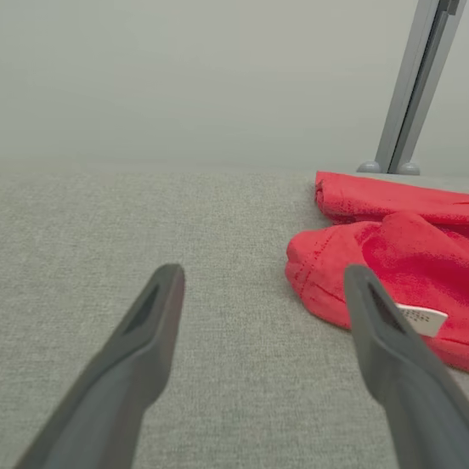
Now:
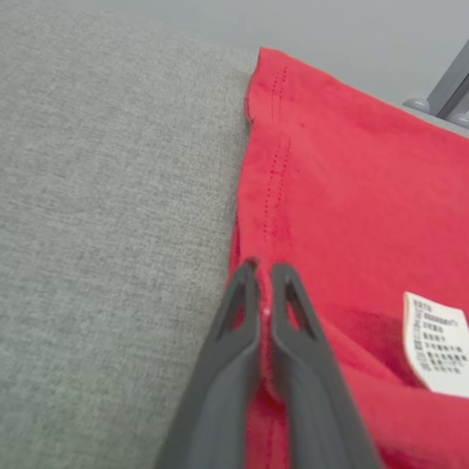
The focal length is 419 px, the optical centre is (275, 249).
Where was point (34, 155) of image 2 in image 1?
[123, 255]
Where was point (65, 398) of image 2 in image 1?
[177, 355]
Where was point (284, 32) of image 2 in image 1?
[249, 146]
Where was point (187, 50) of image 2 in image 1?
[187, 179]
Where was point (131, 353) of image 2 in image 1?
[203, 331]
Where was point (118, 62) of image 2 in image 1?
[149, 196]
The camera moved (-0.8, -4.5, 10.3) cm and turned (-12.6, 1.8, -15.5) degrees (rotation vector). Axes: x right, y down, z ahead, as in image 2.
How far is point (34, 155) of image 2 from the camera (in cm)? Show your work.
Match in image 1: (123, 255)
Lens distortion: small
Without the rotation = (123, 255) rotated by (12.6, -1.8, 15.5) degrees = (120, 117)
Disparity in x = 120 - 34 = 86 px
Pixels from centre = 120 - 275 = -155 px
Depth = (focal length * move right - pixels from centre * move ahead) / disparity = (419 * (-0.8) - (-155) * 10.3) / 86 = (-335.2 - (-1596.5)) / 86 = 1261.3 / 86 = 14.7 cm
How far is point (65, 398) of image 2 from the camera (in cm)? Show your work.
Match in image 1: (177, 355)
Lens distortion: small
Without the rotation = (177, 355) rotated by (12.6, -1.8, 15.5) degrees = (153, 231)
Disparity in y = 231 - 398 = -167 px
Pixels from centre = 231 - 249 = -18 px
Depth = (focal length * move down - pixels from centre * move ahead) / disparity = (419 * (-4.5) - (-18) * 10.3) / (-167) = (-1885.5 - (-185.4)) / (-167) = -1700.1 / (-167) = 10.2 cm
